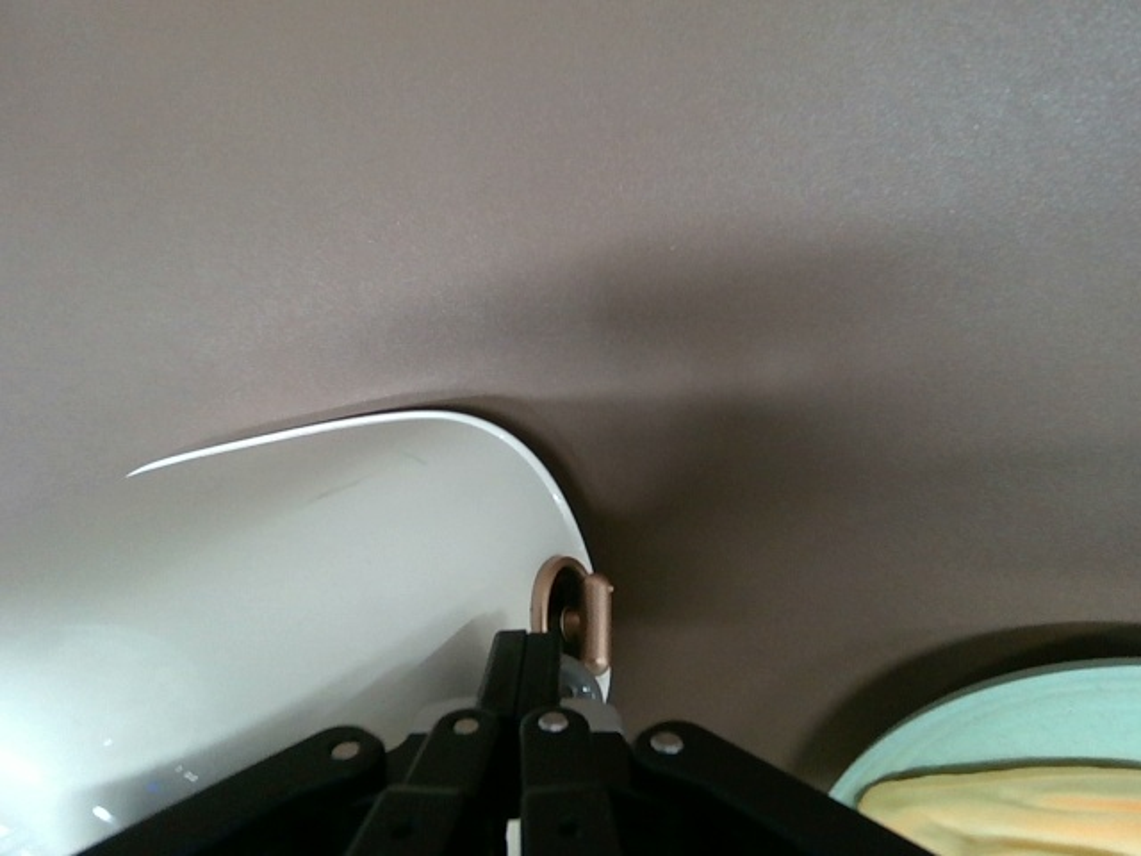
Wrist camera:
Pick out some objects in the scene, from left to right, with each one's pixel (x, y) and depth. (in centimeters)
yellow cloth: [1024, 810]; 19.5 cm
mint green plate: [1075, 712]; 19.6 cm

